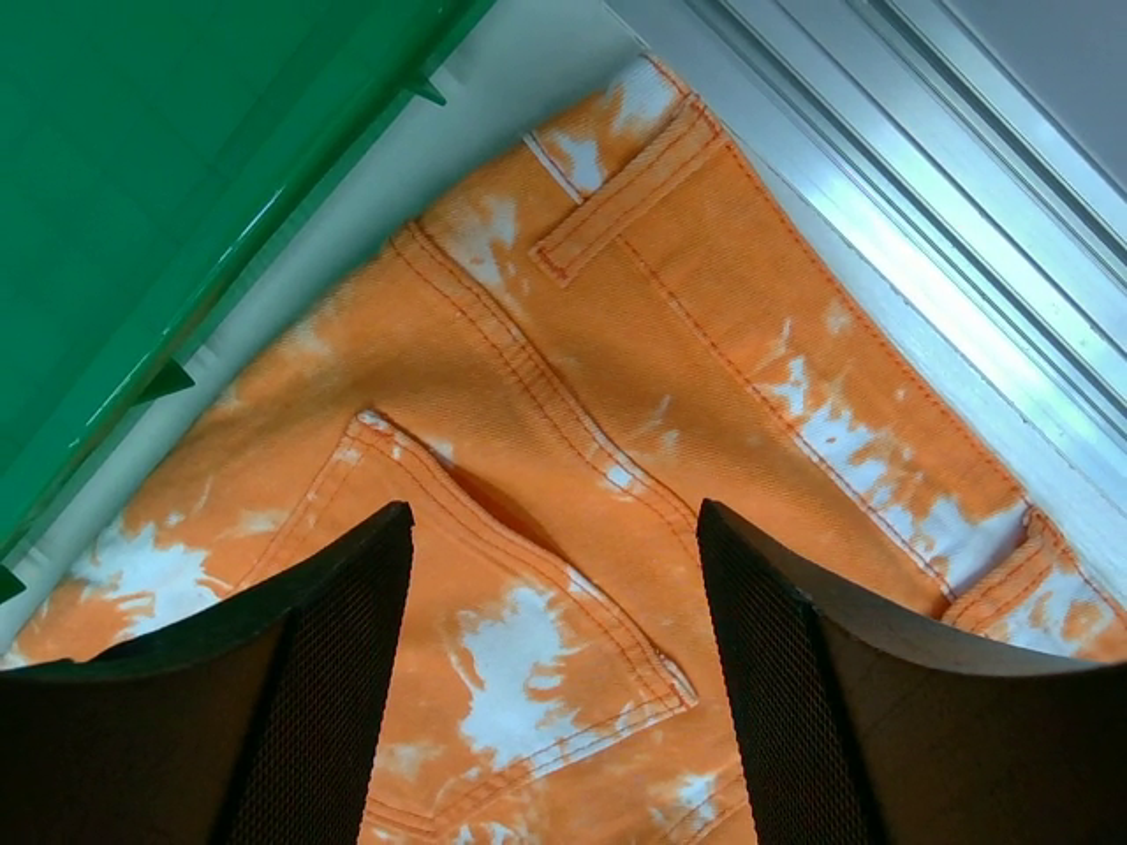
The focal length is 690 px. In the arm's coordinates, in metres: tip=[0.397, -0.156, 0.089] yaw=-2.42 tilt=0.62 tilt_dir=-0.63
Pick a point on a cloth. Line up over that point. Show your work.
Cloth: pixel (604, 342)
Spot straight below the gripper: (583, 444)
Error right in the picture ≈ 0.005 m
Error up in the picture ≈ 0.029 m
Picture right, in the arm's axes = (cos(yaw), sin(yaw)) = (cos(-2.42), sin(-2.42)) = (-0.751, -0.661)
Picture up, in the arm's axes = (-sin(yaw), cos(yaw)) = (0.661, -0.751)
Move = error right × picture right + error up × picture up = 0.005 × (-0.751, -0.661) + 0.029 × (0.661, -0.751) = (0.015, -0.025) m
Target = tip + move = (0.397, -0.156) + (0.015, -0.025) = (0.412, -0.181) m
Distance to move = √(0.015² + (-0.025)²) = 0.029 m
Lined up already (within 0.02 m)? 0.029 ≥ 0.02, so no
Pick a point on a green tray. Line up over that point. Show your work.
Green tray: pixel (173, 131)
Spot straight below the gripper: (583, 444)
Error right in the picture ≈ -0.131 m
Error up in the picture ≈ 0.093 m
Picture right, in the arm's axes = (cos(yaw), sin(yaw)) = (cos(-2.42), sin(-2.42)) = (-0.751, -0.661)
Picture up, in the arm's axes = (-sin(yaw), cos(yaw)) = (0.661, -0.751)
Move = error right × picture right + error up × picture up = -0.131 × (-0.751, -0.661) + 0.093 × (0.661, -0.751) = (0.160, 0.017) m
Target = tip + move = (0.397, -0.156) + (0.160, 0.017) = (0.557, -0.139) m
Distance to move = √(0.160² + 0.017²) = 0.161 m
Lined up already (within 0.02 m)? 0.161 ≥ 0.02, so no
